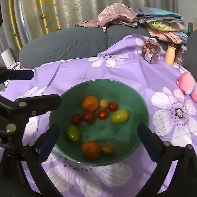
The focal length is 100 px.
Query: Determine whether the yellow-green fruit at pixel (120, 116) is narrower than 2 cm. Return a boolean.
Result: False
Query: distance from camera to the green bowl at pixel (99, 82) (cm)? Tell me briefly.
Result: In camera coordinates, the green bowl at pixel (99, 82) has a depth of 25.0 cm.
